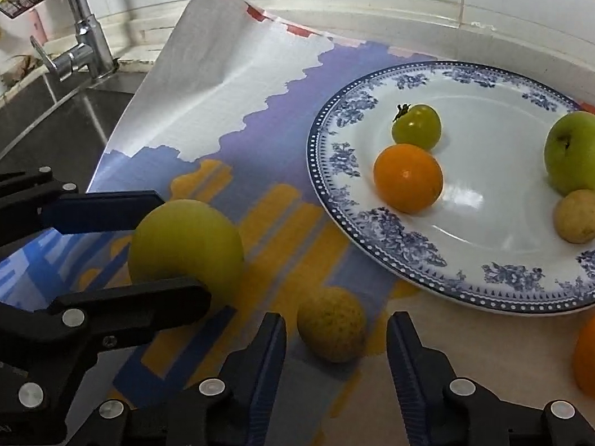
**Question:** Measure the small tan round fruit at x=331, y=324 to the blue-and-white plate at x=511, y=286, straight line. Measure in centimetres. Just the number.
**Answer:** 7.5

**Question:** Depth to the green apple, please. Measure in centimetres. Just the number.
**Answer:** 13.9

**Question:** depth check: the dark calyx vs the blue-and-white plate, which is farther
**Answer:** dark calyx

**Question:** depth from camera for the steel sink
Measure in centimetres. Just the number.
**Answer:** 32.8

**Question:** What would you say the width of the small tan round fruit is (centimetres)? Just the number.
**Answer:** 2.4

